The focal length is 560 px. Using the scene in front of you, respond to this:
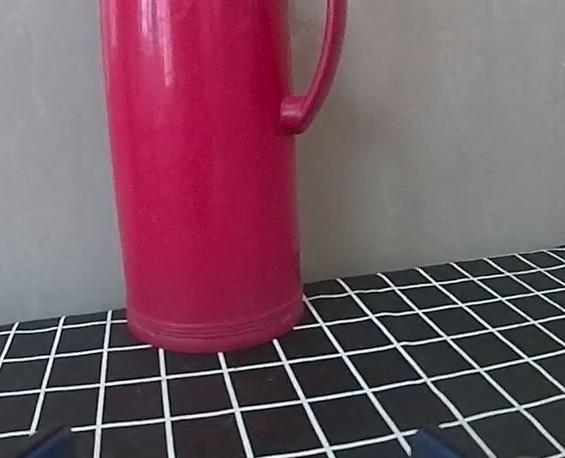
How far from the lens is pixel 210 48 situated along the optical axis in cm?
33.1

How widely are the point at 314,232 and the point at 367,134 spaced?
9.7 cm

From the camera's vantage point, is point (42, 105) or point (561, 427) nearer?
point (561, 427)

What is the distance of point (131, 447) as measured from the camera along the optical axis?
10.51 inches

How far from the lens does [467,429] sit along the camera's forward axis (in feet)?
0.901

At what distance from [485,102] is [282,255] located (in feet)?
0.893

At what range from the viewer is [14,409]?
298mm

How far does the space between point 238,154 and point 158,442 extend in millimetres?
177

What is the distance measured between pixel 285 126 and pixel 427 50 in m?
0.203

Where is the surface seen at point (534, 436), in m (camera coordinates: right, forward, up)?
(0.134, 0.263, -0.104)

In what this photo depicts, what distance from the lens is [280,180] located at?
370 millimetres

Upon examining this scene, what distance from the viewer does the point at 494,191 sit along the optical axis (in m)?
0.534

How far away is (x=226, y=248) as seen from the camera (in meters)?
0.361

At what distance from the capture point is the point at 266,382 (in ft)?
1.079

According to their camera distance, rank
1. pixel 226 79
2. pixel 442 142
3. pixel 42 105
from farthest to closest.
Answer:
pixel 442 142, pixel 42 105, pixel 226 79

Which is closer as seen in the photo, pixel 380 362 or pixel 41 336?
pixel 380 362

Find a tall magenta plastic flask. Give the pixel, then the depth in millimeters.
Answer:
(210, 99), 339 millimeters

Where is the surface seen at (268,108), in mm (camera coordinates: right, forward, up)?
(-8, 353, 75)
